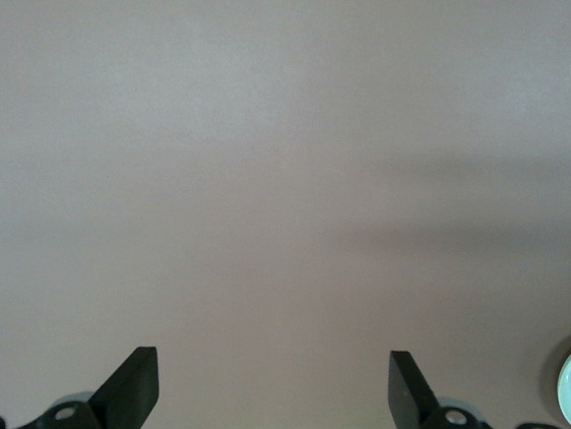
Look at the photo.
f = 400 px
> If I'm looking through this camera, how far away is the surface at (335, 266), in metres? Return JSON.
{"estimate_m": 0.580}
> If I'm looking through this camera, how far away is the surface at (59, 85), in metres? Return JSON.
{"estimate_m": 0.565}
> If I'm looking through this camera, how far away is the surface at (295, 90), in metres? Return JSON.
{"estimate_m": 0.531}
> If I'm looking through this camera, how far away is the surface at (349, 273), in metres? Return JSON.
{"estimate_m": 0.580}
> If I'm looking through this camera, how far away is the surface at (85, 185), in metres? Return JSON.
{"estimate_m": 0.594}
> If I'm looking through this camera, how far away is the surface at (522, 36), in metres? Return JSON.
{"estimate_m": 0.486}
